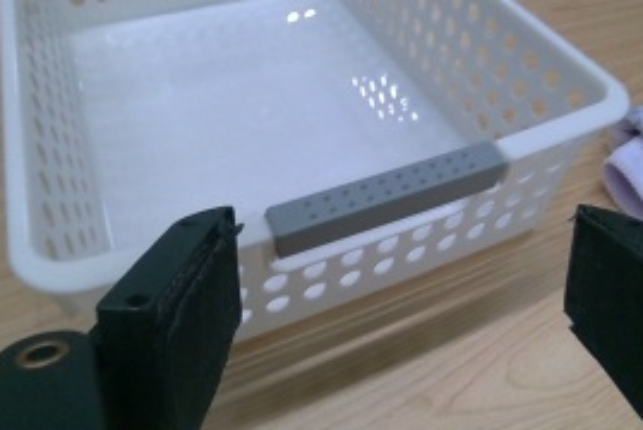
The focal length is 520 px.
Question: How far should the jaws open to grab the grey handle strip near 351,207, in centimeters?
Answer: 1.4cm

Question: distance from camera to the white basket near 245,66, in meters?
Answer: 0.333m

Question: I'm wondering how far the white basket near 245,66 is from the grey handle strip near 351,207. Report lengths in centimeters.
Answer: 21.4cm

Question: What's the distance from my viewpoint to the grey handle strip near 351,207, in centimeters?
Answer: 15.1cm

